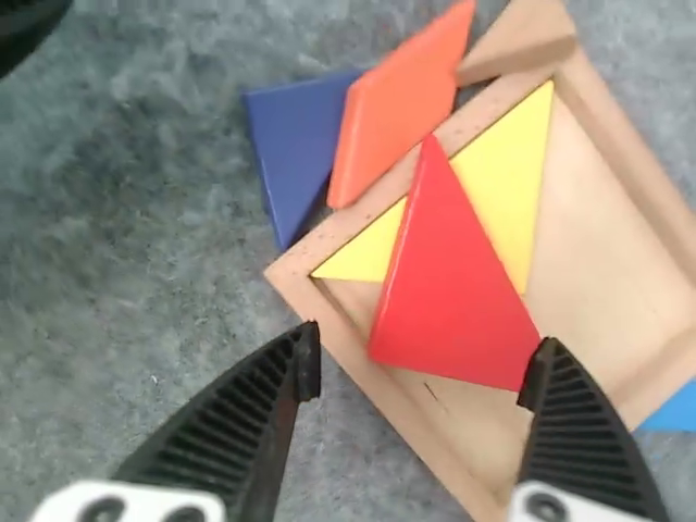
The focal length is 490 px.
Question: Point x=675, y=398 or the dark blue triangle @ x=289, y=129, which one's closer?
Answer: the dark blue triangle @ x=289, y=129

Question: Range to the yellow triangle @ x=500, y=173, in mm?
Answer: 164 mm

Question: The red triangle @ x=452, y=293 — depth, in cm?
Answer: 16.1 cm

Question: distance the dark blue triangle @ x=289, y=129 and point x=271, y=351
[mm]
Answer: 69 mm

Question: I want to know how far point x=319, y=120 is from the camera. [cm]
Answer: 15.0 cm

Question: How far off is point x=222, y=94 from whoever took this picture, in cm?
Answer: 15.1 cm

